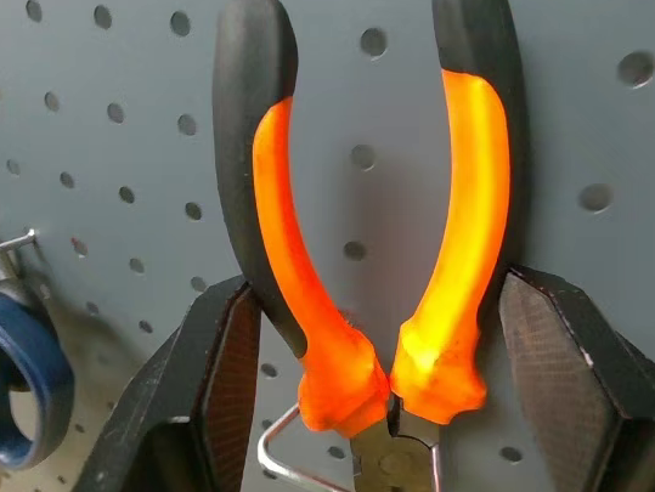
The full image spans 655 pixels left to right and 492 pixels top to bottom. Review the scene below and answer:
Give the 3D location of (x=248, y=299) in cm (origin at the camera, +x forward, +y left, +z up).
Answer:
(8.7, 1.4, -1.0)

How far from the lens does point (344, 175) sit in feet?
0.372

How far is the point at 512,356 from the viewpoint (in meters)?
0.095

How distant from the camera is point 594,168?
93mm

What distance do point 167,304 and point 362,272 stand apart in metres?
0.067

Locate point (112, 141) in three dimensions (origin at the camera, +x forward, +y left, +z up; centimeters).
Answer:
(13.4, 6.0, 2.9)

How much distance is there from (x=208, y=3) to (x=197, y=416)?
0.092m

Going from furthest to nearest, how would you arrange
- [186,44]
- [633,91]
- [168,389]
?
[186,44]
[633,91]
[168,389]

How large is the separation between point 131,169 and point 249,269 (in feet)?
0.229

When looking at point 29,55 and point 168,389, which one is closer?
point 168,389

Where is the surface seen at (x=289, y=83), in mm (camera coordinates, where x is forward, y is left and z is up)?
(75, 6, 25)

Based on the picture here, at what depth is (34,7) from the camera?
0.127m

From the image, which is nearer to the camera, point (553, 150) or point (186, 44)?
point (553, 150)

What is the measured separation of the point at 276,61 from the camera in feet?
0.239

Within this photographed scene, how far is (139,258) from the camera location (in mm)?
148

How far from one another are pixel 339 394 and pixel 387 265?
33mm

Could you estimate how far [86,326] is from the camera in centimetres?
17.3

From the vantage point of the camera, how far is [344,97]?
0.351 ft

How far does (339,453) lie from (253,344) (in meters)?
0.075

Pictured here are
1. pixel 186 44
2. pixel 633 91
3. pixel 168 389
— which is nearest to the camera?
pixel 168 389

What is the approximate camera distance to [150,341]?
16.2 centimetres

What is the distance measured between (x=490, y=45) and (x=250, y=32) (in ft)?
0.128
